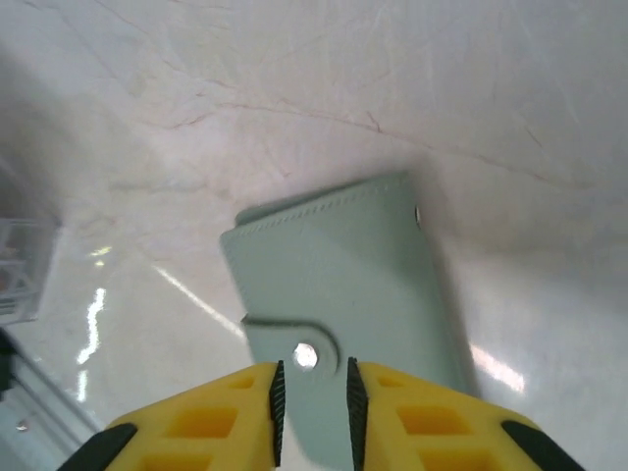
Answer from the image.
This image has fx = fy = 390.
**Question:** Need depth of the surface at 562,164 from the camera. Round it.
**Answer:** About 11 cm

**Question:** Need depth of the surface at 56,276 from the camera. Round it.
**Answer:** About 24 cm

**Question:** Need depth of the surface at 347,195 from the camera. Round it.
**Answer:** About 12 cm

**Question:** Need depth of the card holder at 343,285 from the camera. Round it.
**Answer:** About 13 cm

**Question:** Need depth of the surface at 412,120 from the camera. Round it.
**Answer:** About 12 cm

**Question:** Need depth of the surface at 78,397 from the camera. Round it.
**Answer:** About 27 cm

